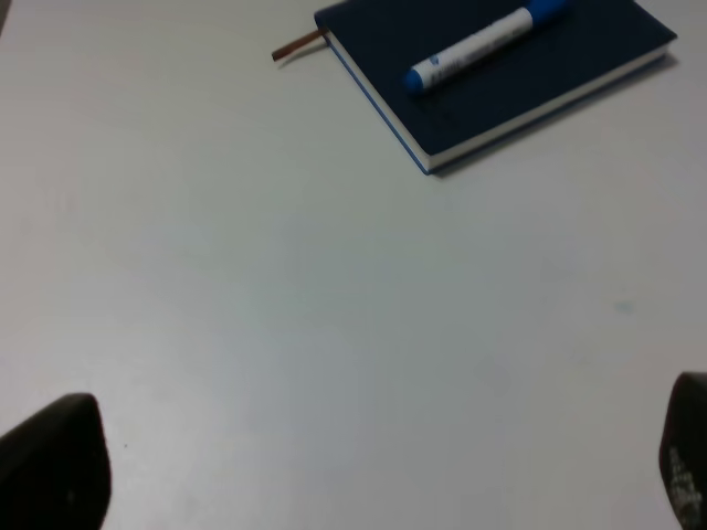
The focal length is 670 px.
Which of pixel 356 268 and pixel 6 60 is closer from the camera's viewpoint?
pixel 356 268

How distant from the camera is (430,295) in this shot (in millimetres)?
404

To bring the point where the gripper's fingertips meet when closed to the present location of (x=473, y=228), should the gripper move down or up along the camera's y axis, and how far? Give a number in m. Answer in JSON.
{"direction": "up", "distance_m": 0.057}

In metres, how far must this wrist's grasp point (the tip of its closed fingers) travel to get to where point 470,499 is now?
0.245

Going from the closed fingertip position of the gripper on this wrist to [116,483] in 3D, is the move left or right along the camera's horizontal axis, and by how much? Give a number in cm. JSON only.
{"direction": "left", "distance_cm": 4.0}

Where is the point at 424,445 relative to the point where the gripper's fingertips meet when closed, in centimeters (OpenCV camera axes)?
(3.2, 6.4, 23.6)

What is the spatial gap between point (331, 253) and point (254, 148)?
98 millimetres

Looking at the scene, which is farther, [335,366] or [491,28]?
[491,28]

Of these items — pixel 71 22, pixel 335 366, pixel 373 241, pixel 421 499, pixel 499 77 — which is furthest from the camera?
pixel 71 22

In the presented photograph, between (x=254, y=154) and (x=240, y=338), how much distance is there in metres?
0.135

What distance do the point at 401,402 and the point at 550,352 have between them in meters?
0.092

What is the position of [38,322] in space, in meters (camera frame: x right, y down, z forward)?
(-0.186, 0.031, 0.391)

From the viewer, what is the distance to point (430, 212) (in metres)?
0.433

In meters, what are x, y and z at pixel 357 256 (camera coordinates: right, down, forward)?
(-0.001, -0.008, 0.416)

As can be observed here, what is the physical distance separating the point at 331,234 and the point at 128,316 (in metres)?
0.131

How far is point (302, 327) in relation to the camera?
39.2cm

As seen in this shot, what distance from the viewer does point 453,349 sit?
0.387 m

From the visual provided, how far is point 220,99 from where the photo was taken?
47.6 cm

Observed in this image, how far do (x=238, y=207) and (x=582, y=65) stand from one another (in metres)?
0.258

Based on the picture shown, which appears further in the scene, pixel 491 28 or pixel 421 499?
pixel 491 28

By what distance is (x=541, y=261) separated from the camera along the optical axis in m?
0.417

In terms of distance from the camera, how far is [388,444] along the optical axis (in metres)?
0.359

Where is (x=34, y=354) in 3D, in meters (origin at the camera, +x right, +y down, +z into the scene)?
(-0.183, 0.048, 0.381)

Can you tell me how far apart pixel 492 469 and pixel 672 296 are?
15.7 cm

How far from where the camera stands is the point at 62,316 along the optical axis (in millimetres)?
393

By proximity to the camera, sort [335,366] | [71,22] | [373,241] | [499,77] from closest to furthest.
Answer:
[335,366]
[373,241]
[499,77]
[71,22]

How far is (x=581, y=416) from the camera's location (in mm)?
369
